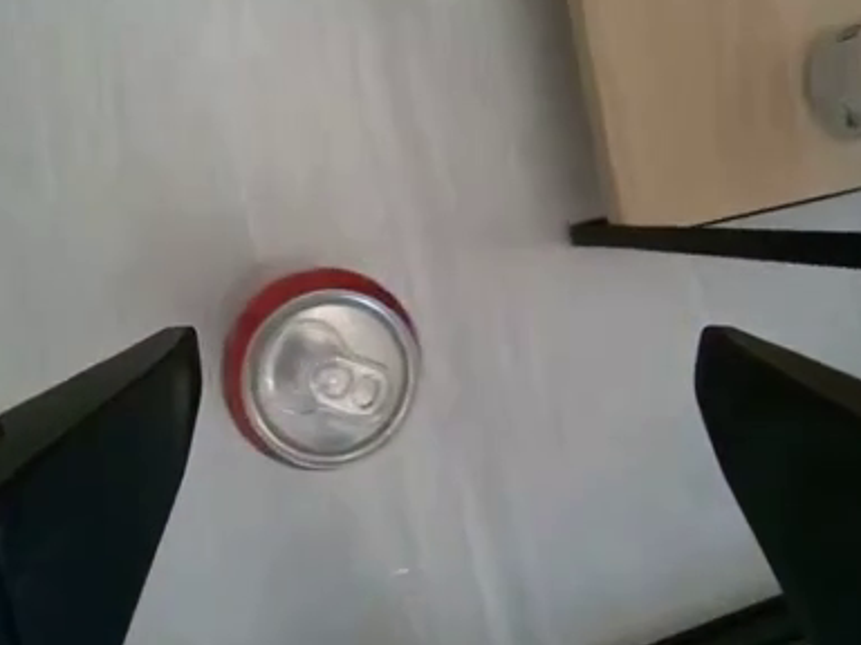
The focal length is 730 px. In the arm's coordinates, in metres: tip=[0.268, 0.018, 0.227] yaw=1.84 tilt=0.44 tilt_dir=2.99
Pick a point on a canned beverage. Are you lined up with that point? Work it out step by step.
Canned beverage: at (323, 346)
Going straight down, the gripper lands at: (351, 314)
Gap right in the image ≈ -0.008 m
Gap up in the image ≈ -0.010 m
Image right, in the arm's axes = (cos(yaw), sin(yaw)) = (cos(1.84), sin(1.84)) = (-0.266, 0.964)
Image up, in the arm's axes = (-sin(yaw), cos(yaw)) = (-0.964, -0.266)
Move = gap right × image right + gap up × image up = -0.008 × (-0.266, 0.964) + (-0.010) × (-0.964, -0.266) = (0.012, -0.005) m
Target = tip + move = (0.268, 0.018) + (0.012, -0.005) = (0.280, 0.013) m
Distance to move = √(0.012² + (-0.005)²) = 0.013 m
Lined up (within 0.02 m)? 0.013 < 0.02, so yes
